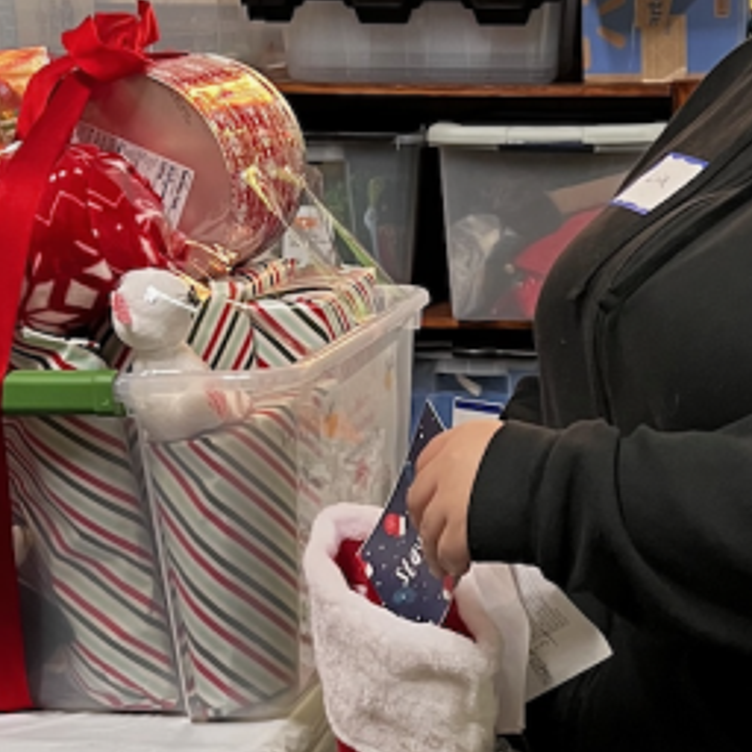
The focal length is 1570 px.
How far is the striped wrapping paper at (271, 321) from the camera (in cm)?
110.1
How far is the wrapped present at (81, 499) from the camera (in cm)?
108.0
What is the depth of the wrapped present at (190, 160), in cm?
116.3
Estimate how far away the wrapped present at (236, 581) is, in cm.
106.7
